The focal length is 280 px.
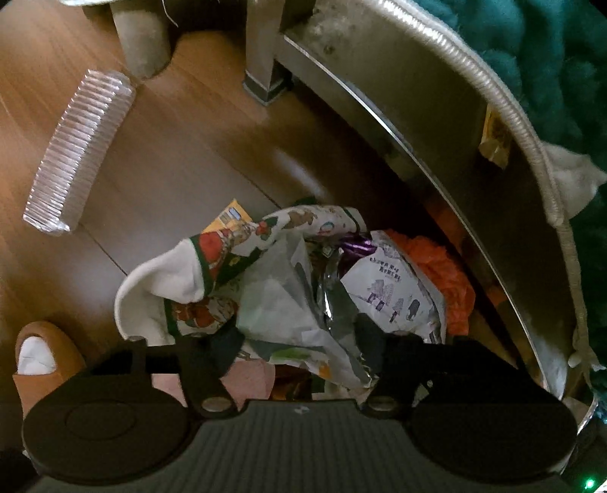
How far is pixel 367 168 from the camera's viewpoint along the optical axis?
0.27 m

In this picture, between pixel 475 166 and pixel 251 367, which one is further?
pixel 251 367

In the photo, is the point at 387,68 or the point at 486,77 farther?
the point at 387,68

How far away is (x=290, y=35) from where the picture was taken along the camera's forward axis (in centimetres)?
13.6

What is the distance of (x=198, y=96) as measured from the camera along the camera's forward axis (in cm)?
23.4

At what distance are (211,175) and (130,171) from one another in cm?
8.3

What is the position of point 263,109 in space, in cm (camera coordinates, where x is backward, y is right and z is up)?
(-24.8, -3.5, 13.6)

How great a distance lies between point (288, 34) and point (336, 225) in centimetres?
13.3

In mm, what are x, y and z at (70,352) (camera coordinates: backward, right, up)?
(-208, -239, -105)

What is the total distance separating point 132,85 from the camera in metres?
0.22

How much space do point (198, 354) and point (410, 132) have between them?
0.535ft

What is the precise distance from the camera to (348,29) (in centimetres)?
14.0

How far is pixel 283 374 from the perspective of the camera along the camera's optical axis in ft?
0.81

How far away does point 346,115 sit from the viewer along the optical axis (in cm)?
17.1

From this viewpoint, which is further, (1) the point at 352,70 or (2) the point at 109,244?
(2) the point at 109,244

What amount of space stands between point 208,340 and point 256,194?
0.18m

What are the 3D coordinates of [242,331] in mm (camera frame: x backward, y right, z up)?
(-127, -27, -37)

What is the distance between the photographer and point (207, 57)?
23.0 centimetres

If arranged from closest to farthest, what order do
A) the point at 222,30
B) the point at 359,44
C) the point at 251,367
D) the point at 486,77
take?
the point at 486,77 → the point at 359,44 → the point at 251,367 → the point at 222,30

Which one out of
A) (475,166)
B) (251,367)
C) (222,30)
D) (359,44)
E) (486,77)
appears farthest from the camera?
(222,30)

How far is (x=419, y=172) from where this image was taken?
0.16 metres

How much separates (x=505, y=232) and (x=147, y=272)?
0.775 ft

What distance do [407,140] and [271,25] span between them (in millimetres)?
111
